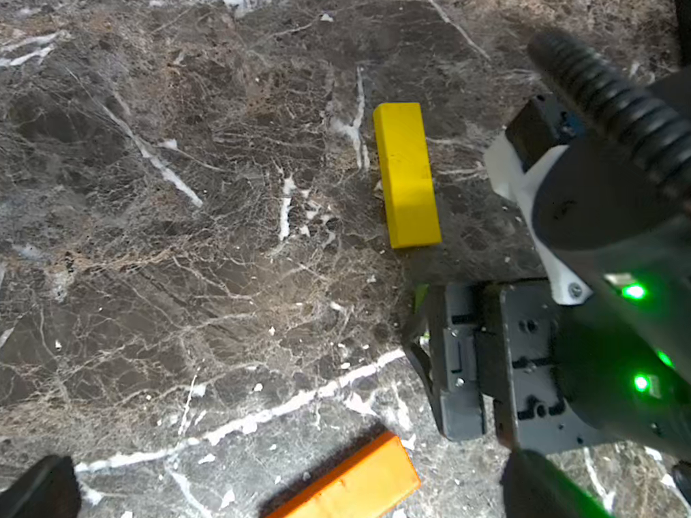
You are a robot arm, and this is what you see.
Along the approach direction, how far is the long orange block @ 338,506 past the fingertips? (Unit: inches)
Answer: 3.7 inches
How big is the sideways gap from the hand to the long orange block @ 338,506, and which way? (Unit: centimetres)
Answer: right 3.0 centimetres
